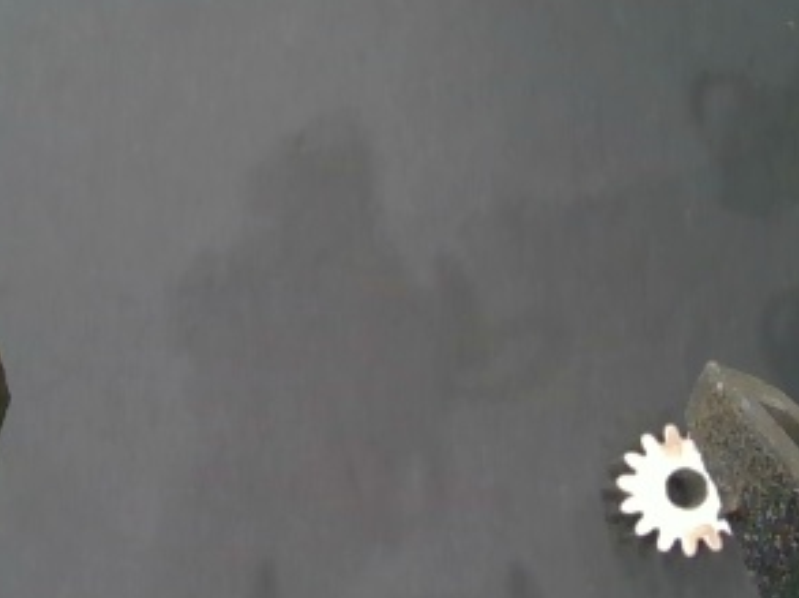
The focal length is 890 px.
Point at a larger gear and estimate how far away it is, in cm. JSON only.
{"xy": [666, 484], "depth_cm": 36.2}
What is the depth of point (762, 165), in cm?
38.6
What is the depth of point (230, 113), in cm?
42.8
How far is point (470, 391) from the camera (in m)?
0.39
